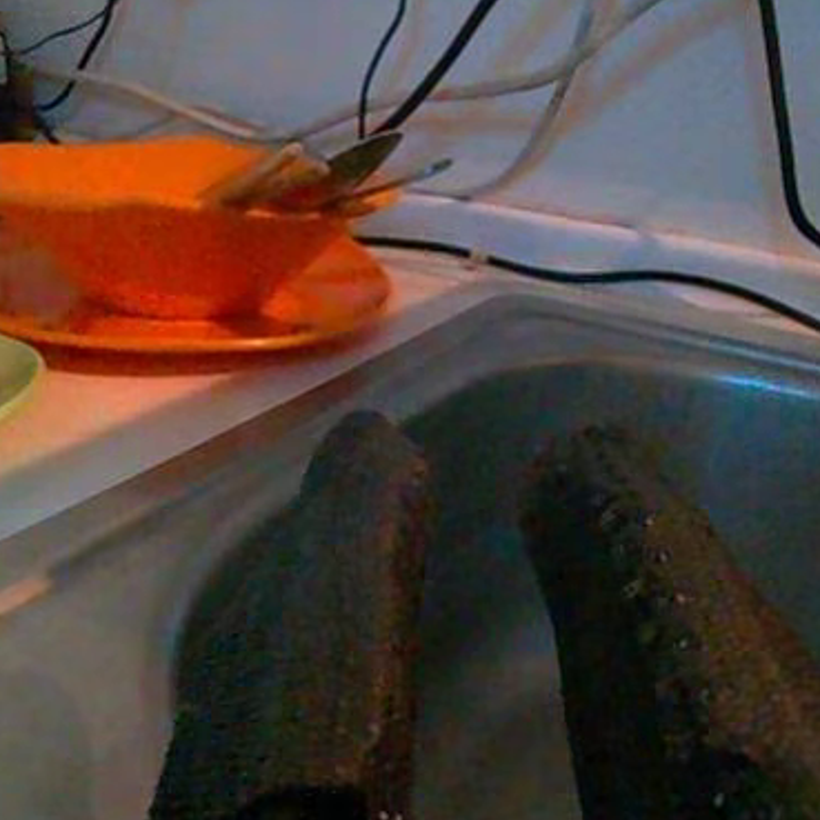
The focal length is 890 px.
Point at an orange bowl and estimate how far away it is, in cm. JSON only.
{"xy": [116, 212], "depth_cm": 31.9}
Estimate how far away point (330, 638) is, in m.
0.07
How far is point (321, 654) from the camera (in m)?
0.06
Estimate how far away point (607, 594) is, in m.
0.07
